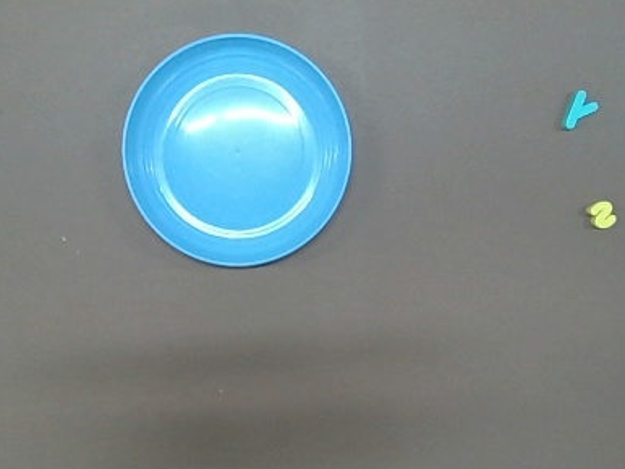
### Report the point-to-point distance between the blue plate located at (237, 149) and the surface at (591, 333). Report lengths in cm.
37.0 centimeters

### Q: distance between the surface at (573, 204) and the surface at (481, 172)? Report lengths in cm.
9.1 centimeters

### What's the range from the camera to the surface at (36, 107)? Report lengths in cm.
54.5 centimeters

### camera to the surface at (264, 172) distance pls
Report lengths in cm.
55.9 centimeters

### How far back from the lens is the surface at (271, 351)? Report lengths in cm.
57.7 centimeters

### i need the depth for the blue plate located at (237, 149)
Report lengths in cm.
55.6 centimeters

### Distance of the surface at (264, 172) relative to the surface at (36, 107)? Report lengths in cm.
21.2 centimeters

